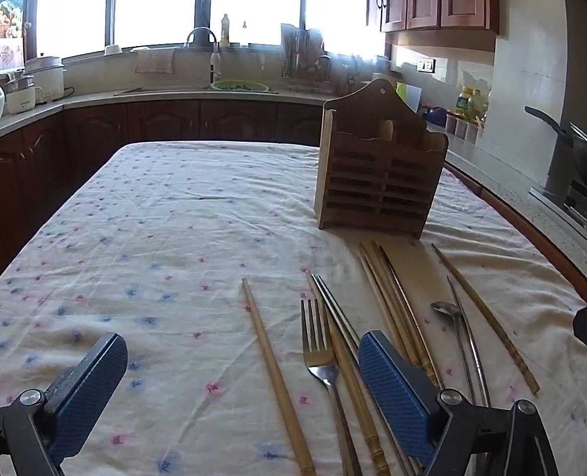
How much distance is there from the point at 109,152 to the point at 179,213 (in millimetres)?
1242

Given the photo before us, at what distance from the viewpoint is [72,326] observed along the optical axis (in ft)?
0.59

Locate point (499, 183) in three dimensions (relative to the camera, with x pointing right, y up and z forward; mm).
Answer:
(452, 118, 547)

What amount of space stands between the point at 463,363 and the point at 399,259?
14.6cm

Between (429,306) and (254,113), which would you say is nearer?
(429,306)

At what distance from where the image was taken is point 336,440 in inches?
5.88

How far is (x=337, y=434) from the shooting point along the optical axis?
6.02 inches

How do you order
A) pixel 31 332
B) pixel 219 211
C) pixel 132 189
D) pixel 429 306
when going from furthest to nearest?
pixel 132 189
pixel 219 211
pixel 429 306
pixel 31 332

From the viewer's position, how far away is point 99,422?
0.13 metres

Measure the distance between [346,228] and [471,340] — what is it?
0.20m

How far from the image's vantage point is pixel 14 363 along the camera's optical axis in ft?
0.44

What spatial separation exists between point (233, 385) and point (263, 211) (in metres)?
0.24

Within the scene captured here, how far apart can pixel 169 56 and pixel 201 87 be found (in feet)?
0.99

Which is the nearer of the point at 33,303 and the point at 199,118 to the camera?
the point at 33,303

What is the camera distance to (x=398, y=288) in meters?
0.28

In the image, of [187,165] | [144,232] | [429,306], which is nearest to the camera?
[429,306]

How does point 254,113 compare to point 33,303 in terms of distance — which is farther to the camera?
point 254,113

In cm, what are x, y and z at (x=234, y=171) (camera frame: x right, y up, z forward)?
(-9.7, 11.2, 49.5)

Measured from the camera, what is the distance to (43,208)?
1024 millimetres

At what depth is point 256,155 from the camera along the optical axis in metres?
0.57

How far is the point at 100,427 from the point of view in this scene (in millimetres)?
124

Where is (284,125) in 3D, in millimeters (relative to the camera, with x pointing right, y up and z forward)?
(-30, 524, 1369)

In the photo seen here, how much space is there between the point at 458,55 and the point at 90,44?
90.40 inches
